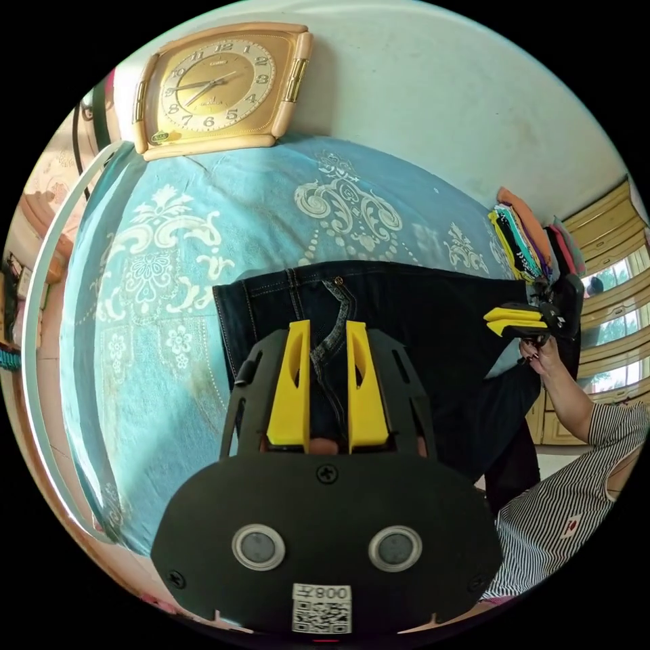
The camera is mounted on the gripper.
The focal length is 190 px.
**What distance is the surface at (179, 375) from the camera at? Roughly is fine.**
Maybe 22 centimetres.

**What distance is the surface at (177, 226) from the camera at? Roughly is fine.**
Maybe 25 centimetres.

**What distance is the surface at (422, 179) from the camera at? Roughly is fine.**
Maybe 52 centimetres.

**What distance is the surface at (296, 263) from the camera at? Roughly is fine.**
Maybe 31 centimetres.

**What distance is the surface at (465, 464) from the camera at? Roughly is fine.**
Maybe 31 centimetres.

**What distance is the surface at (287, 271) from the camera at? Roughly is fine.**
Maybe 27 centimetres.

